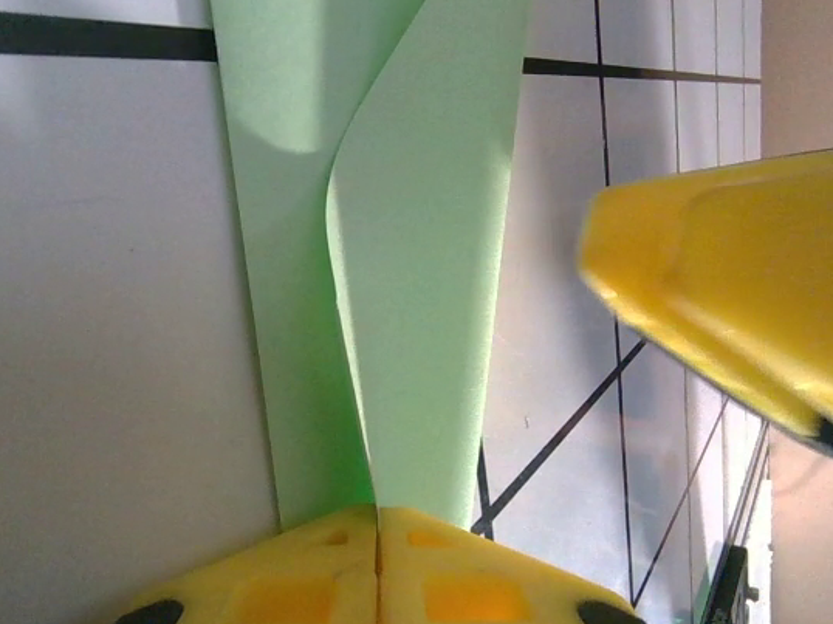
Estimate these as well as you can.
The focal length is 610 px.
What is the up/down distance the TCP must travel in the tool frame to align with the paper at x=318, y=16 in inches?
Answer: Up by 3 inches
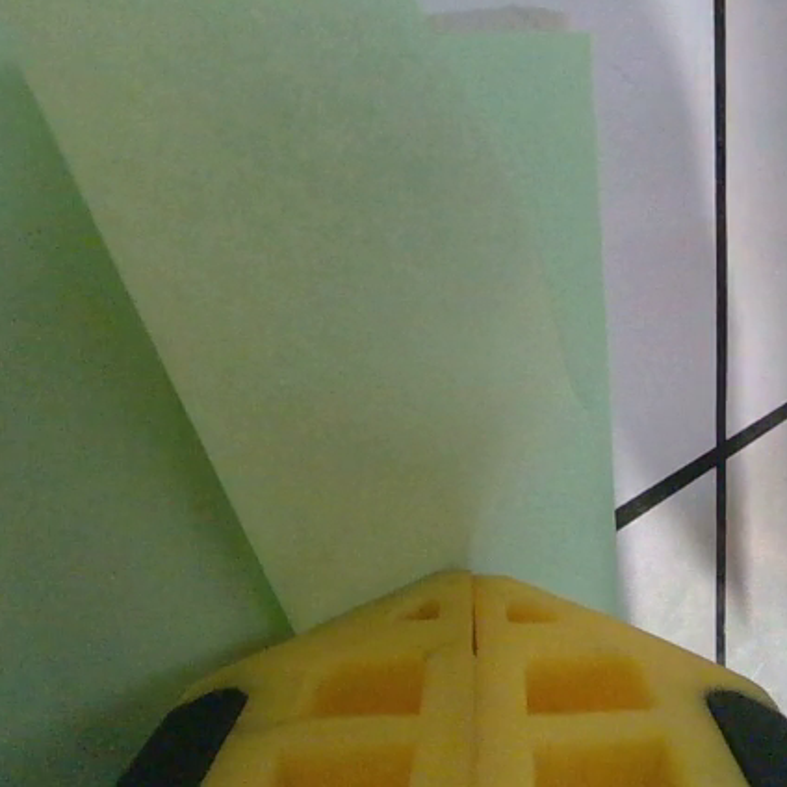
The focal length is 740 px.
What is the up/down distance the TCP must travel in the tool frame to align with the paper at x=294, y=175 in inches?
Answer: Up by 2 inches
